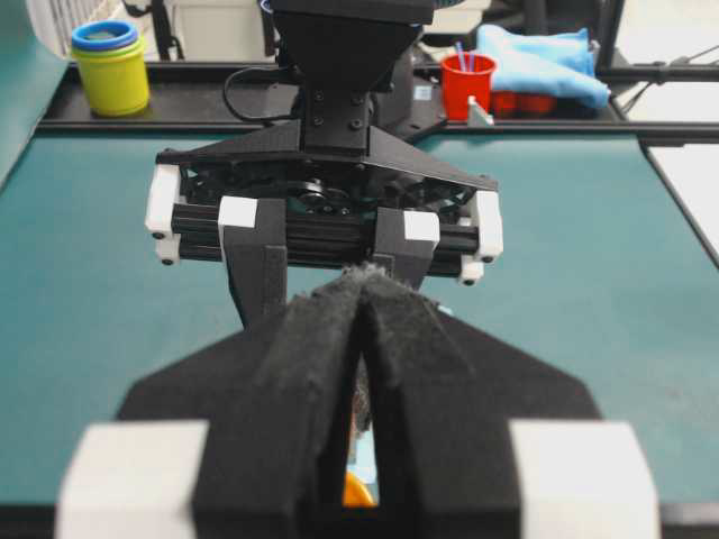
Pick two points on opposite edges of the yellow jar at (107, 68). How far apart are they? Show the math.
Real size ≈ 6.8 cm
Edge pixels: (79, 72), (143, 64)
Apparent size = sqrt((143 - 79)^2 + (72 - 64)^2) = 64 px
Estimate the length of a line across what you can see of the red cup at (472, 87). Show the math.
Real size ≈ 5.3 cm
Edge pixels: (442, 87), (490, 87)
Apparent size = 490 - 442 = 48 px
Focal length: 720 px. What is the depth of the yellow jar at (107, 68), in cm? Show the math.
Distance from the camera = focal length * real size / apparent size = 720 * 6.8 / 64 = 76.5 cm
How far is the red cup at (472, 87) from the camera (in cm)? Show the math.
Distance from the camera = focal length * real size / apparent size = 720 * 5.3 / 48 = 79.5 cm
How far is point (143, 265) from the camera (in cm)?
58.4
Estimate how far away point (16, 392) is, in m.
0.48
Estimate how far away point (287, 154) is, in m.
0.26
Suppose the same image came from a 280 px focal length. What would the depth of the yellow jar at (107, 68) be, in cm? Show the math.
Distance from the camera = focal length * real size / apparent size = 280 * 6.8 / 64 = 29.8 cm
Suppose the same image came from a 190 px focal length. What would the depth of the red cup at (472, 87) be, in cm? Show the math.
Distance from the camera = focal length * real size / apparent size = 190 * 5.3 / 48 = 21.0 cm
